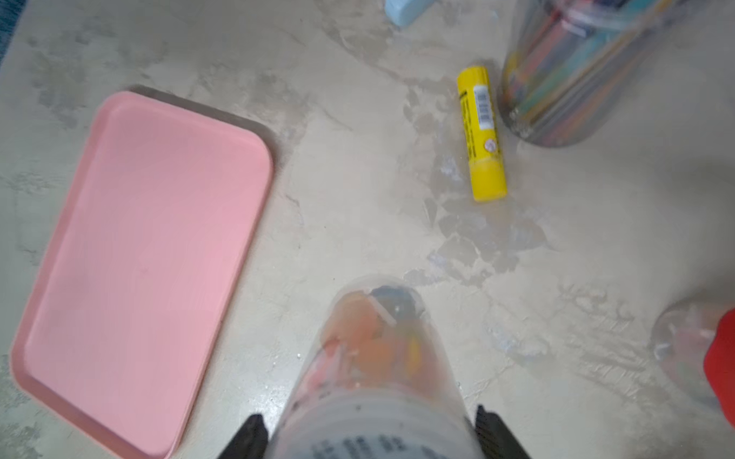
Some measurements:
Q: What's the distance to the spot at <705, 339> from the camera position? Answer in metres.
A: 0.197 metres
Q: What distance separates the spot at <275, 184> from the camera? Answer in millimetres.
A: 348 millimetres
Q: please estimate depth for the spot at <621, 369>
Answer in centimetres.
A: 26.3 centimetres
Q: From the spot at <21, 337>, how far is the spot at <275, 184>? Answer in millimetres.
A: 322 millimetres
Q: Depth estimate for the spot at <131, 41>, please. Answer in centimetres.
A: 41.5 centimetres
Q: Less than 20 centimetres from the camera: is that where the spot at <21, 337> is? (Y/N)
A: N
